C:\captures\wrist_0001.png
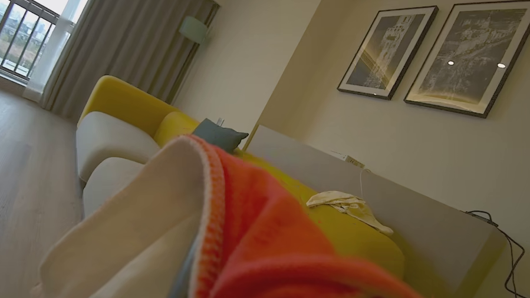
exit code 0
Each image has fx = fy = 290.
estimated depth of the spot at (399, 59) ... 1.77 metres
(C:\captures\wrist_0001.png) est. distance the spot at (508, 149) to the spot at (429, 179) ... 0.33 metres
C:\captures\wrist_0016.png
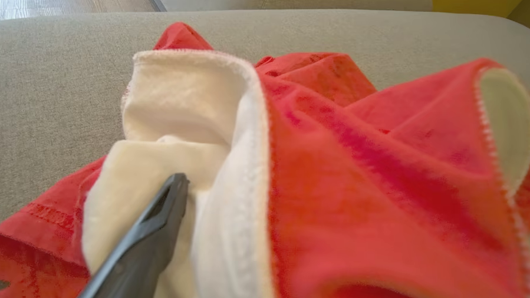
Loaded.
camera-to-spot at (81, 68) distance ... 0.21 metres
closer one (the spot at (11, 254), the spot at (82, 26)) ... the spot at (11, 254)
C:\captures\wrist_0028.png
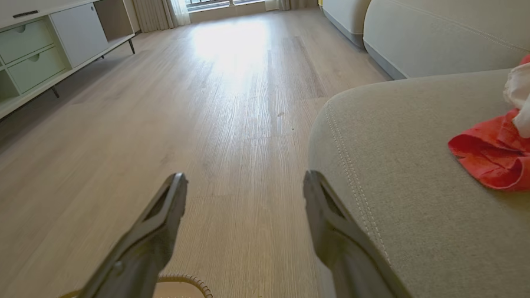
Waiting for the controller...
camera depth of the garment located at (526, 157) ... 0.25 metres
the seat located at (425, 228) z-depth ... 0.26 metres
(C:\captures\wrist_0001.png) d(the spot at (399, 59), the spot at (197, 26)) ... 2.28 metres
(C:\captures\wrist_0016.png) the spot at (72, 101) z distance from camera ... 0.19 metres
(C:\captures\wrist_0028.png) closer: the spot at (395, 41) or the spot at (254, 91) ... the spot at (395, 41)
